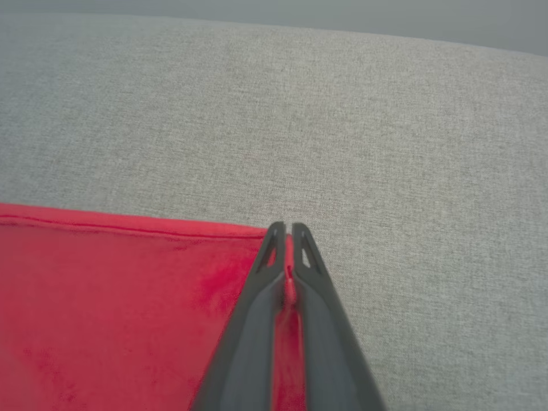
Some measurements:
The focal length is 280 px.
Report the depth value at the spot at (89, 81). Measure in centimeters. About 21.0 centimeters from the camera.
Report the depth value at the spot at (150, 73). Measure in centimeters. About 21.1 centimeters from the camera.
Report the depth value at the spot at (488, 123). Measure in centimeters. About 19.3 centimeters from the camera.
